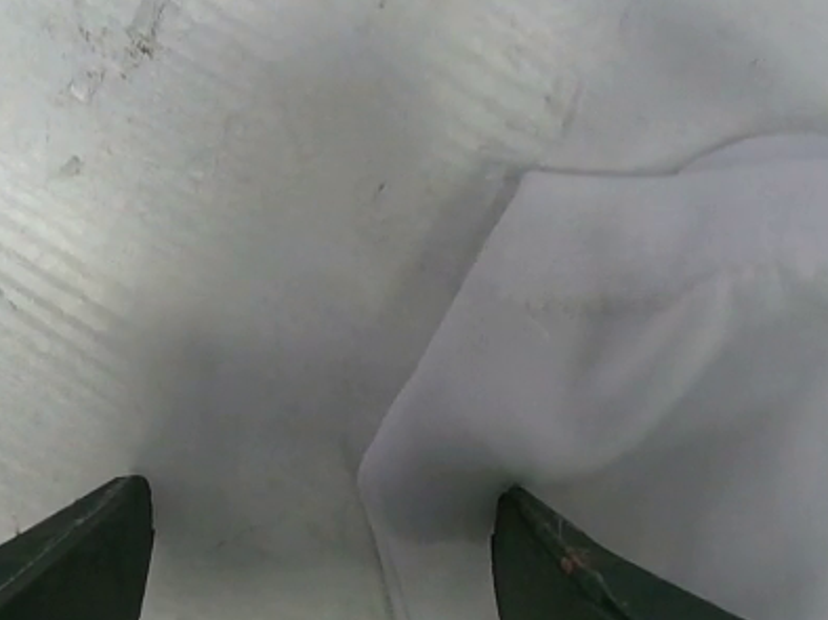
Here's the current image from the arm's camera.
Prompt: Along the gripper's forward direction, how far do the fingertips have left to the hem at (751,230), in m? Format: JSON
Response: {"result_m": 0.026}

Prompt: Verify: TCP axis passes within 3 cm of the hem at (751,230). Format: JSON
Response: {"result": false}

